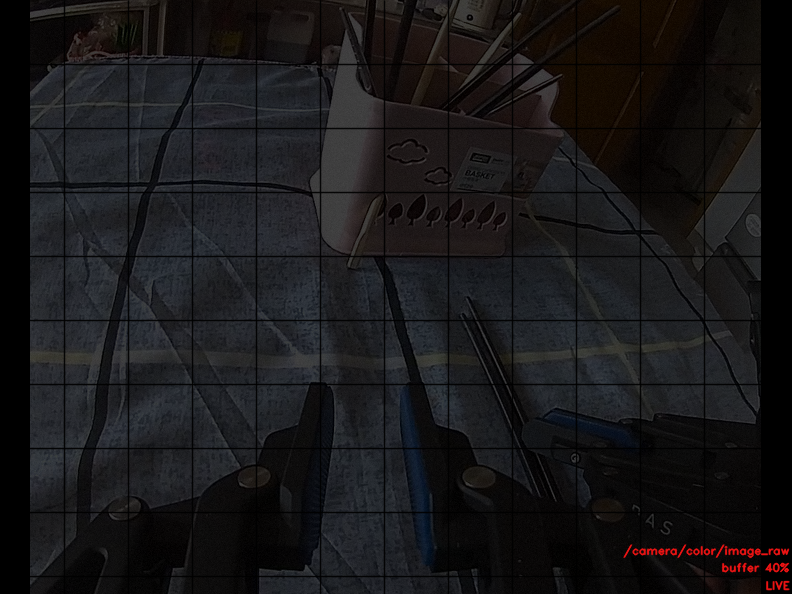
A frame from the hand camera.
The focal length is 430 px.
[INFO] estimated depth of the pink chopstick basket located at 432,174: 26 cm
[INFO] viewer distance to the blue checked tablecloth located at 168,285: 22 cm
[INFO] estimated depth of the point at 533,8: 117 cm
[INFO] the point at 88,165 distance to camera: 27 cm
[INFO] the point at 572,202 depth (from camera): 44 cm
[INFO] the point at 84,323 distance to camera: 19 cm
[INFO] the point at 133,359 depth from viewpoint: 18 cm
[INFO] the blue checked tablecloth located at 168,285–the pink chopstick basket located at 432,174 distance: 17 cm
